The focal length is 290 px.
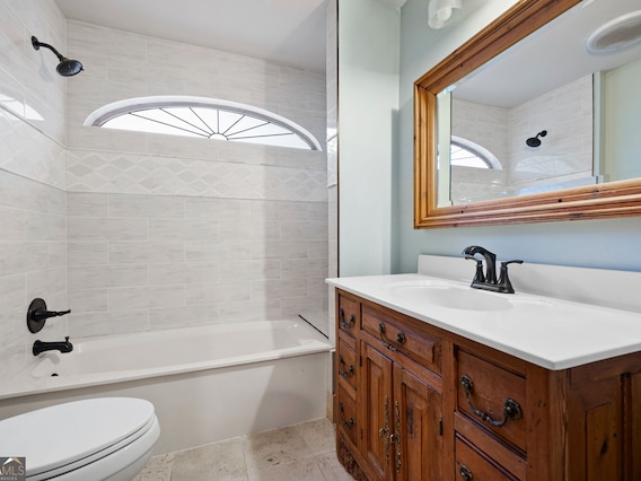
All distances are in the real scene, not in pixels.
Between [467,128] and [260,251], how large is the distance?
167 cm

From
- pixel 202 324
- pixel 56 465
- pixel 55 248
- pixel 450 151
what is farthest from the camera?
pixel 202 324

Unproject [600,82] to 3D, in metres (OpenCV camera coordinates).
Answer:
(0.89, -0.50, 0.94)

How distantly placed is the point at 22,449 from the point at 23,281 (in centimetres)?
97

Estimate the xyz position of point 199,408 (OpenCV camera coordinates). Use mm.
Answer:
(-649, 894, 1543)

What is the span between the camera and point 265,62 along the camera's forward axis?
7.83ft

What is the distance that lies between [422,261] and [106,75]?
7.99 feet

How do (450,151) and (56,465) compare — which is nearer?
(56,465)

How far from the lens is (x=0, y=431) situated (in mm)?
941

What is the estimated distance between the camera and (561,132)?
1.04 metres

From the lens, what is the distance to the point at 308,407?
5.77 ft

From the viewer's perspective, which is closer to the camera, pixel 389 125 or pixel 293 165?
pixel 389 125

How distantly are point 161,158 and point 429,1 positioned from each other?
1949 mm

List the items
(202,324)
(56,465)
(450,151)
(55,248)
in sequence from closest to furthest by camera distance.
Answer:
(56,465), (450,151), (55,248), (202,324)

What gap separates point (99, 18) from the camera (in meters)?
1.90

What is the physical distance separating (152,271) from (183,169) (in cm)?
78

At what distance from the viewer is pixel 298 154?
2.49 m

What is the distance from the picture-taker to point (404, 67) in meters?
1.79

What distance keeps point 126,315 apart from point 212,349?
64cm

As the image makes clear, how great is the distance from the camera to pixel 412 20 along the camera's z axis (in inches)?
68.6

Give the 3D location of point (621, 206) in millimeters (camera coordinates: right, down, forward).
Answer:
(865, -99, 858)

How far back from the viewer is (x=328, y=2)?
181 cm

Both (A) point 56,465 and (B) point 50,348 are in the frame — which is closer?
(A) point 56,465
